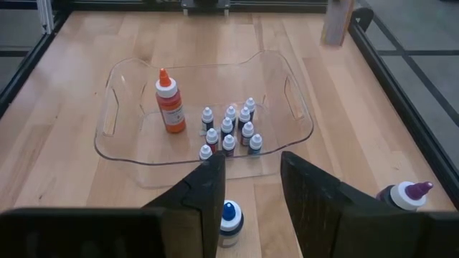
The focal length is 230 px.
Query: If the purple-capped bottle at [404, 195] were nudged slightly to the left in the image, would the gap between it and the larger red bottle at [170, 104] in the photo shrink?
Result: Yes
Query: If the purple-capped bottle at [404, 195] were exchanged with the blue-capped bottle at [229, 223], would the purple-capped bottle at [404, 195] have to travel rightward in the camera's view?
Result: No
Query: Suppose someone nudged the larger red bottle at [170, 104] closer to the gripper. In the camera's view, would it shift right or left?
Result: Right
